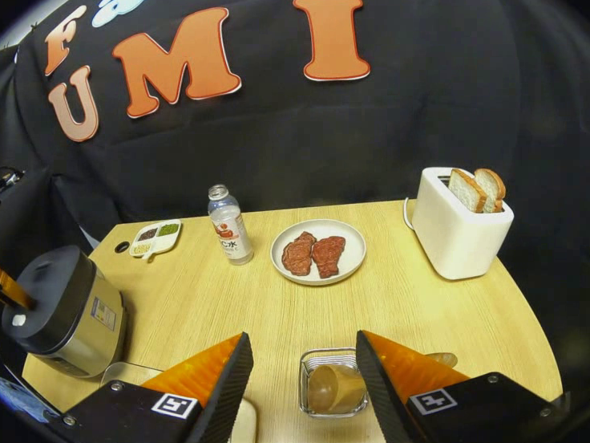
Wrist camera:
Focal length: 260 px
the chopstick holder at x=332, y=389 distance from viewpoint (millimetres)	209
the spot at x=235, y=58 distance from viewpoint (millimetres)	519
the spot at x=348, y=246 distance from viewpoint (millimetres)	561
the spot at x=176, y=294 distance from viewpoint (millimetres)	503
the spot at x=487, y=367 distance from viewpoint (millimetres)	248
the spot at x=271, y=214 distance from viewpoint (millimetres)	744
